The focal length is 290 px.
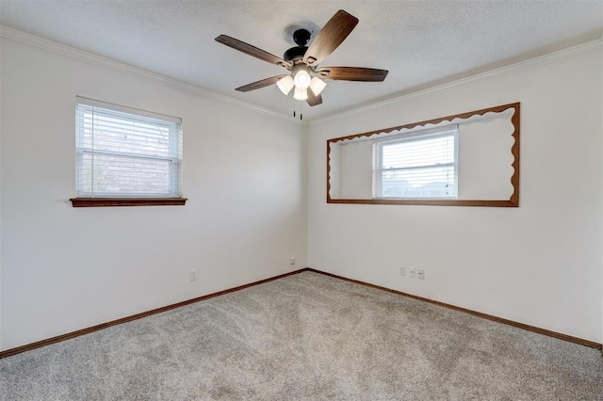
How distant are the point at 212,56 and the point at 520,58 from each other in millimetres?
2660

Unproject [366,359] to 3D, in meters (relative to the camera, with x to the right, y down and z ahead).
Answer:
(0.48, 1.16, 2.09)

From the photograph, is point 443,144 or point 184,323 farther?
point 443,144

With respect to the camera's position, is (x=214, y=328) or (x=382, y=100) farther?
(x=382, y=100)

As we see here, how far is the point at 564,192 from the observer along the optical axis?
239 cm

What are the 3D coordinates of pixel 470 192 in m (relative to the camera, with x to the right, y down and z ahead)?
(1.78, -0.08, 3.02)

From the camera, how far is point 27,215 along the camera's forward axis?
7.24ft

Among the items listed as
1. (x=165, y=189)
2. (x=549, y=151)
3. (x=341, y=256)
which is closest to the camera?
(x=549, y=151)

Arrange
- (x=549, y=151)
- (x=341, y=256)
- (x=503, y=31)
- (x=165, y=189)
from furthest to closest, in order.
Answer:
(x=341, y=256), (x=165, y=189), (x=549, y=151), (x=503, y=31)

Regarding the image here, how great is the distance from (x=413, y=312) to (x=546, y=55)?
8.50 ft

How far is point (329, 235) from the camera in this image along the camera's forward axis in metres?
4.29

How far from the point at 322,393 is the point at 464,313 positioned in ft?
6.25

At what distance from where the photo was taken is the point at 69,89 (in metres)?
2.38

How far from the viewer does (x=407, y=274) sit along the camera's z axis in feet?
11.2

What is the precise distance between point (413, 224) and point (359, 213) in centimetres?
76

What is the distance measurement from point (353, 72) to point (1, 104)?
2557 mm

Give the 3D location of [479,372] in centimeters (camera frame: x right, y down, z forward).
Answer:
(120, 116, 194)

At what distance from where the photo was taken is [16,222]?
2.16 metres

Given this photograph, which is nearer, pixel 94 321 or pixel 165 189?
pixel 94 321

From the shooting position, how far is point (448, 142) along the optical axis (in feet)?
10.6

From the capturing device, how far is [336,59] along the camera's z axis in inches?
98.2

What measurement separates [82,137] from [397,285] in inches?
142

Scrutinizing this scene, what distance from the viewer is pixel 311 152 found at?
454 cm
